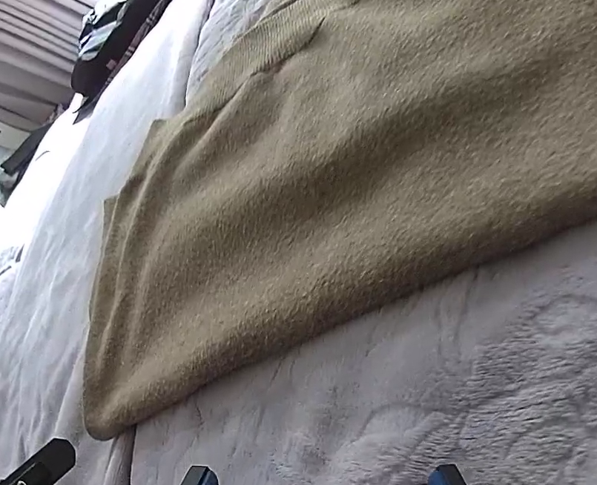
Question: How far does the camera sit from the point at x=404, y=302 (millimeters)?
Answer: 148 mm.

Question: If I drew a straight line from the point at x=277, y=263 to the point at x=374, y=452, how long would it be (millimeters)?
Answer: 95 mm.

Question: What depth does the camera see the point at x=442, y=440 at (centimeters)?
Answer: 11.5 cm.

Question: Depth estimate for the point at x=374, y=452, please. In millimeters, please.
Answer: 129 mm.

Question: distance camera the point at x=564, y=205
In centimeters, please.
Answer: 11.4 cm.

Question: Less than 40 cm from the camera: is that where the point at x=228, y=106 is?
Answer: Yes.

